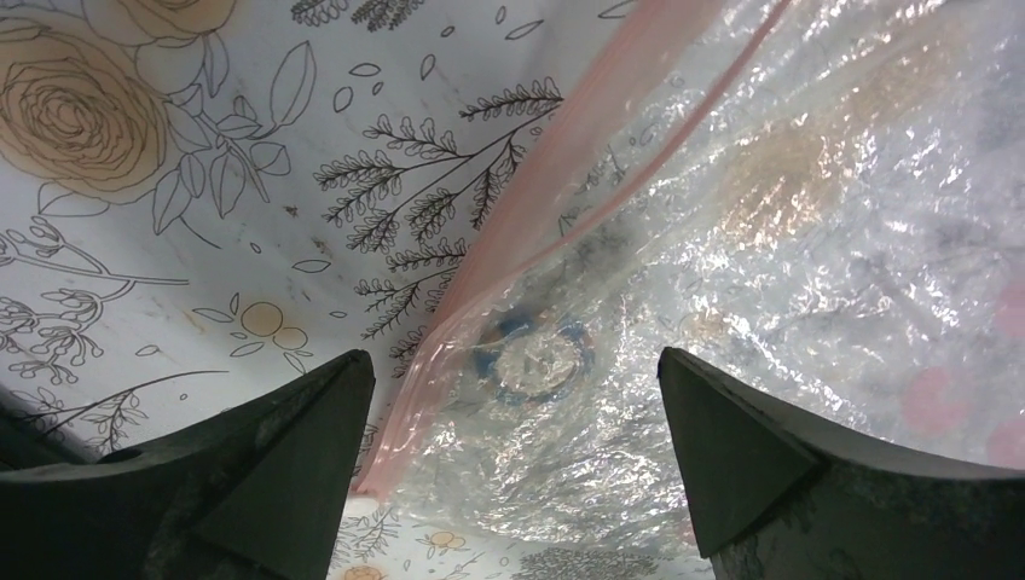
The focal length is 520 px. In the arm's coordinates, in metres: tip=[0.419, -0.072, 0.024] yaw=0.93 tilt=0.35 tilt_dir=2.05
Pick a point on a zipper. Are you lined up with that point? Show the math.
Zipper: pixel (566, 187)
Going straight down, the gripper lands at: (505, 322)
Error right in the picture ≈ 0.017 m
Error up in the picture ≈ 0.044 m
Picture right, in the arm's axes = (cos(yaw), sin(yaw)) = (cos(0.93), sin(0.93)) = (0.598, 0.802)
Picture up, in the arm's axes = (-sin(yaw), cos(yaw)) = (-0.802, 0.598)
Move = error right · picture right + error up · picture up = 0.017 · (0.598, 0.802) + 0.044 · (-0.802, 0.598) = (-0.025, 0.040) m
Goal = tip + move = (0.419, -0.072) + (-0.025, 0.040) = (0.394, -0.032) m
Length of the move = √((-0.025)² + 0.040²) = 0.047 m
Lined up (within 0.02 m)? 0.047 ≥ 0.02, so no
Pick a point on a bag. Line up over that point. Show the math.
Bag: pixel (774, 242)
Going straight down, the gripper lands at: (505, 322)
Error right in the picture ≈ 0.086 m
Error up in the picture ≈ 0.020 m
Picture right, in the arm's axes = (cos(yaw), sin(yaw)) = (cos(0.93), sin(0.93)) = (0.598, 0.802)
Picture up, in the arm's axes = (-sin(yaw), cos(yaw)) = (-0.802, 0.598)
Move = error right · picture right + error up · picture up = 0.086 · (0.598, 0.802) + 0.020 · (-0.802, 0.598) = (0.035, 0.081) m
Goal = tip + move = (0.419, -0.072) + (0.035, 0.081) = (0.454, 0.009) m
Length of the move = √(0.035² + 0.081²) = 0.088 m
Lined up before the move (within 0.02 m)? 0.088 ≥ 0.02, so no
